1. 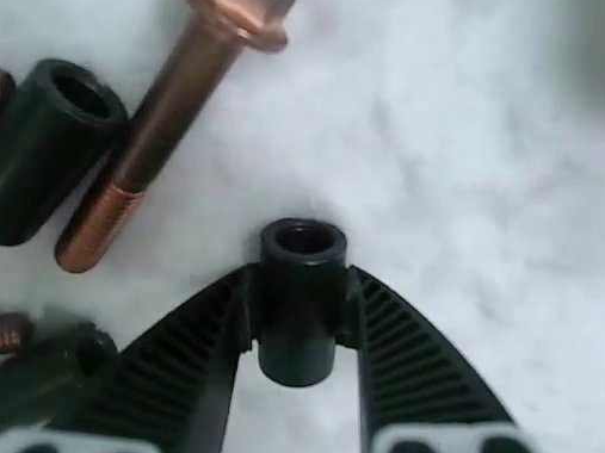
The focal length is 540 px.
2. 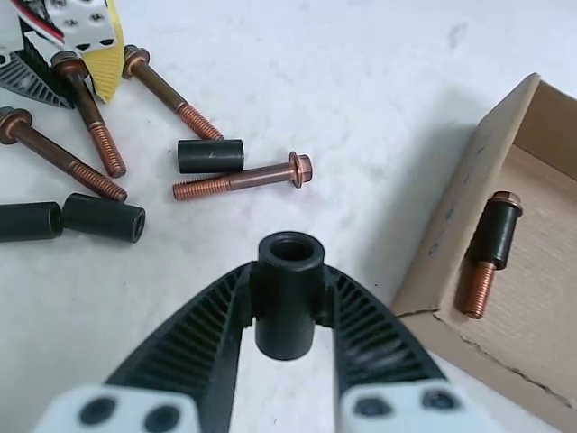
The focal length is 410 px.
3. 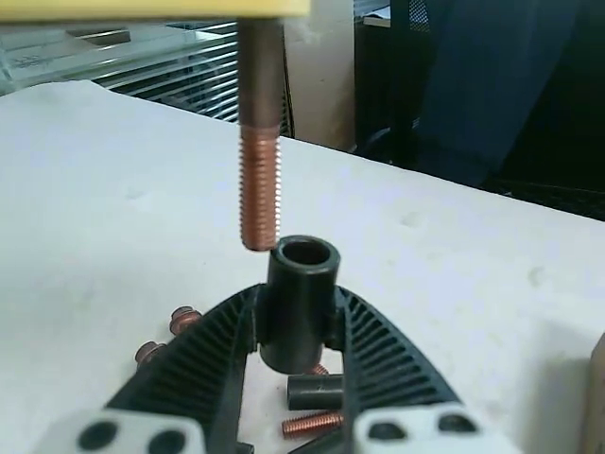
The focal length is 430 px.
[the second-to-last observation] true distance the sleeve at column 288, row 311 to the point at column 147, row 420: 5.7 cm
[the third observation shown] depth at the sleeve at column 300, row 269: 11.4 cm
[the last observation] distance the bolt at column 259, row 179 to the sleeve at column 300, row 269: 2.9 cm
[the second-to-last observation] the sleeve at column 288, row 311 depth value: 12.1 cm
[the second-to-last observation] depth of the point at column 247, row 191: 21.7 cm
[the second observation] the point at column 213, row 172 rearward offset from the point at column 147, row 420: 14.2 cm
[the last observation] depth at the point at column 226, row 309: 11.5 cm
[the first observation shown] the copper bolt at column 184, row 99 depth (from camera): 10.1 cm
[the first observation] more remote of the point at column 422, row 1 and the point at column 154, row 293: the point at column 154, row 293
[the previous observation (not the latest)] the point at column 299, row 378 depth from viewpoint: 19.1 cm
